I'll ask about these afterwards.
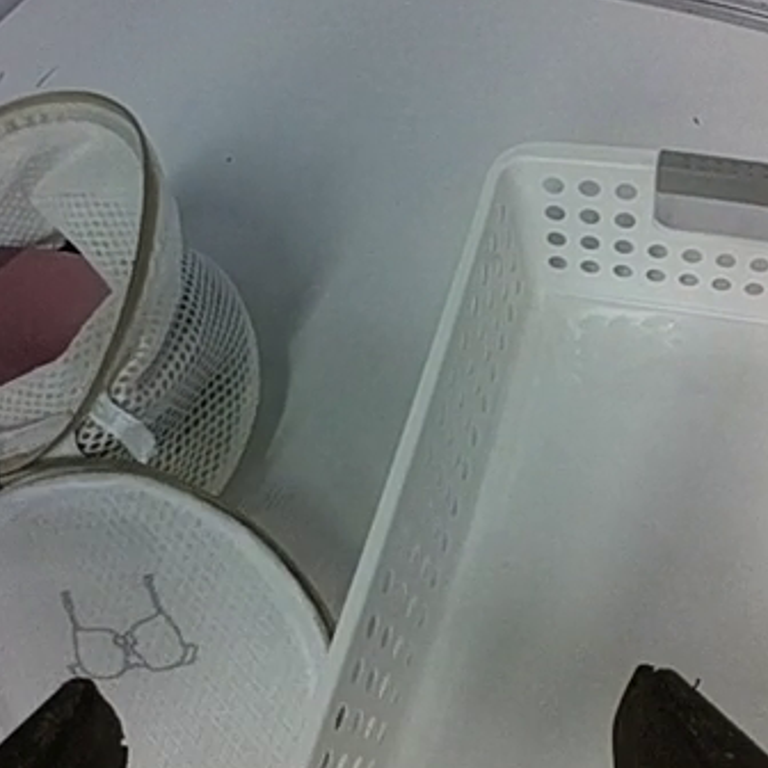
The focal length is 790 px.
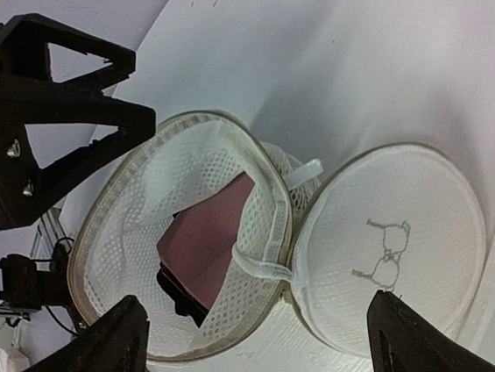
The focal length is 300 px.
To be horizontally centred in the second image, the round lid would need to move left.
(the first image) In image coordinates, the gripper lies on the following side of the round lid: right.
